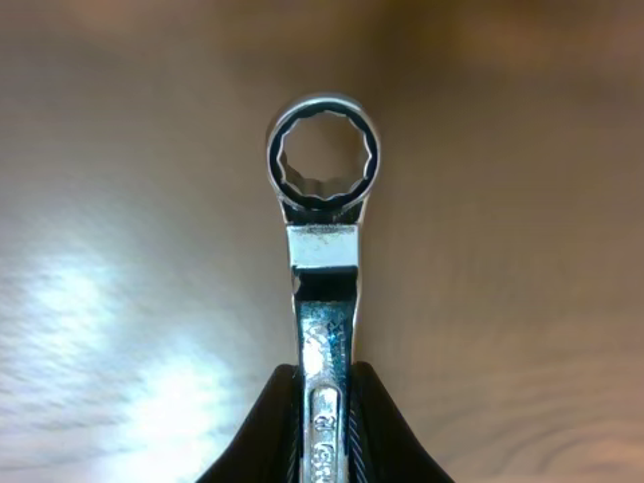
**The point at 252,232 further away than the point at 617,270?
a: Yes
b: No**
b: No

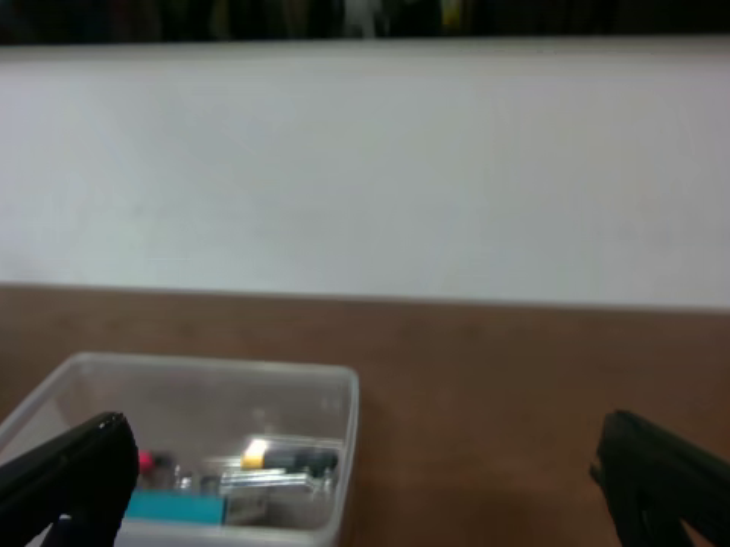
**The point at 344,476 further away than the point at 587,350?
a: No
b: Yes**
a: No

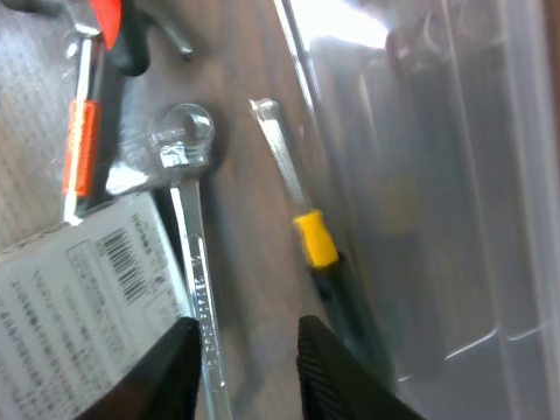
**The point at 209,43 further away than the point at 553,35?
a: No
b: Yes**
a: No

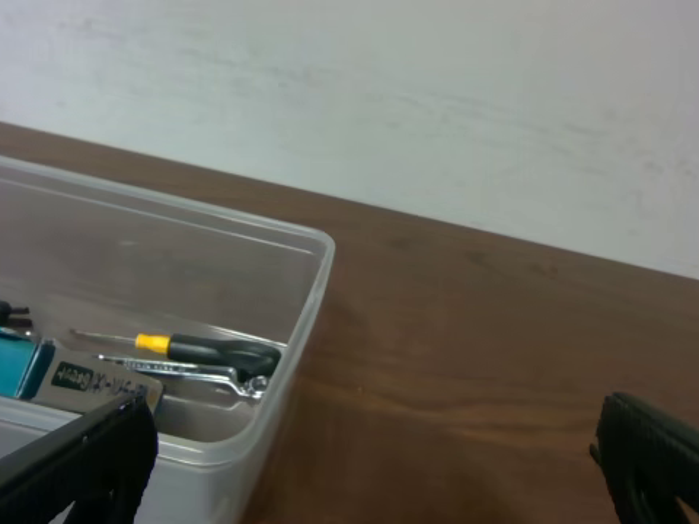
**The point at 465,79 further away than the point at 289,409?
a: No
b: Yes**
b: Yes

